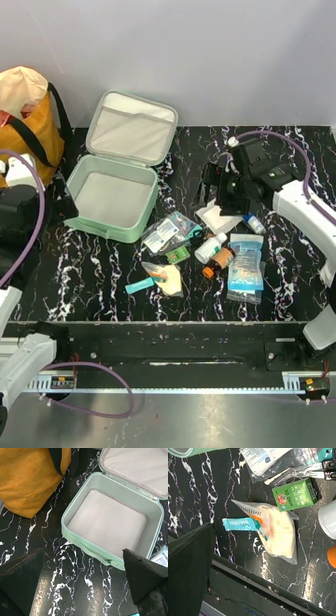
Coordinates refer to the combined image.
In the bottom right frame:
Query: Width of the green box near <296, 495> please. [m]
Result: 0.036 m
